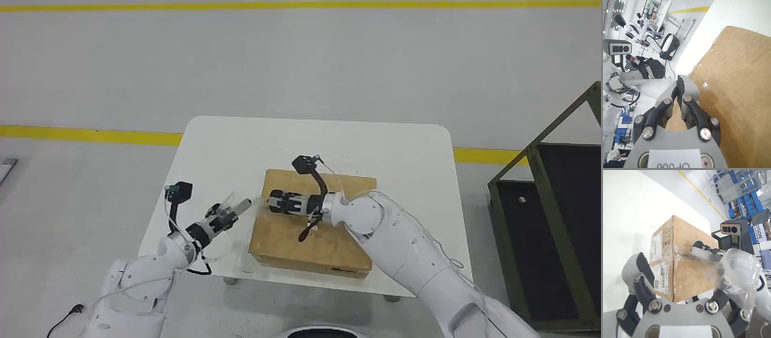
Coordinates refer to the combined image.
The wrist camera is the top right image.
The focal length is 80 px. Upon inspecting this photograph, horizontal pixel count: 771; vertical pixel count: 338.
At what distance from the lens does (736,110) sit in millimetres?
79

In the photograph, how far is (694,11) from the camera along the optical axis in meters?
1.737

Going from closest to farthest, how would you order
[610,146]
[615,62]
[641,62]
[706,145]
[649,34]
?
1. [706,145]
2. [615,62]
3. [649,34]
4. [641,62]
5. [610,146]

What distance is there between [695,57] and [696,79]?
0.303 m

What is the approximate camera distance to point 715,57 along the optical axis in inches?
4.43

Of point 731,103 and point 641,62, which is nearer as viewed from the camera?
point 731,103

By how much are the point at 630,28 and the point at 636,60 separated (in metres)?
0.998

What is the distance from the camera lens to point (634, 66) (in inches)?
82.80

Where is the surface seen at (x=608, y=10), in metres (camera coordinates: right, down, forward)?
(-5.307, -4.990, 3.740)

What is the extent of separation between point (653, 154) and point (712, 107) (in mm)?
78

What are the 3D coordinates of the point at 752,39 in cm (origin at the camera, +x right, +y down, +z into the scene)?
(7.0, -4.7, 7.8)

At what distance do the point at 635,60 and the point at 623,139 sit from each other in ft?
13.558

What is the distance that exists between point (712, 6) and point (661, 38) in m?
3.785

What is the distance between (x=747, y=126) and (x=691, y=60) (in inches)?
15.35

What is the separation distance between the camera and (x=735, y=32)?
3.74 inches

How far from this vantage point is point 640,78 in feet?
0.661

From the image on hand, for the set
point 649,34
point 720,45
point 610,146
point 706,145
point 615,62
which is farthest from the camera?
point 610,146

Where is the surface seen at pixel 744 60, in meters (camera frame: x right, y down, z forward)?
(0.062, -0.026, 0.083)

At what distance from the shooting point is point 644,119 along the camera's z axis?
0.211 feet

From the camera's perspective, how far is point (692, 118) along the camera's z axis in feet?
0.251

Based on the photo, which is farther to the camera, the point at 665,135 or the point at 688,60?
the point at 688,60

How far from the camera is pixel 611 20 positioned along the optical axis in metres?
4.142

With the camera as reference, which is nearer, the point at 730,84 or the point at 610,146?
the point at 730,84
